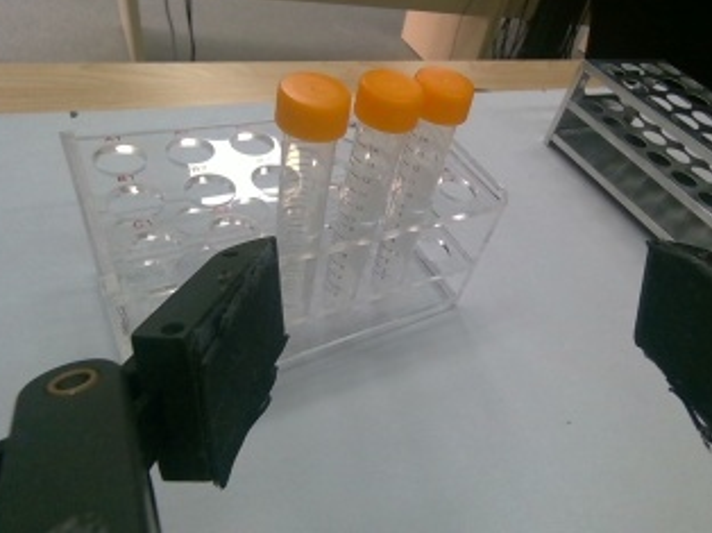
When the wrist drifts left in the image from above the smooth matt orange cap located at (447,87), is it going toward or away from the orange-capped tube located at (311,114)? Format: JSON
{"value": "toward"}
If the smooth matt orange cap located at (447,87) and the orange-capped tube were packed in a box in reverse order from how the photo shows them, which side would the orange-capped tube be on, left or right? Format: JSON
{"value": "right"}
